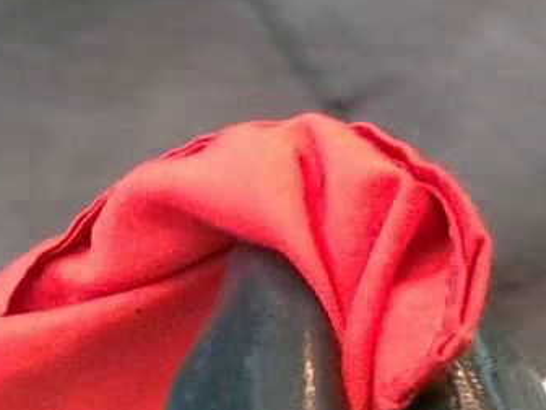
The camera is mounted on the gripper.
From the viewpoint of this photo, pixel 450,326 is 6.0 centimeters away.
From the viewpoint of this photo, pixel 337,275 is 6.4 centimeters away.
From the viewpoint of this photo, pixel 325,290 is 6.2 centimeters away.
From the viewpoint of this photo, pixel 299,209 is 6.9 centimeters away.
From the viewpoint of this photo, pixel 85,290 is 9.9 centimeters away.
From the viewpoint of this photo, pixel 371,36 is 42.8 centimeters away.
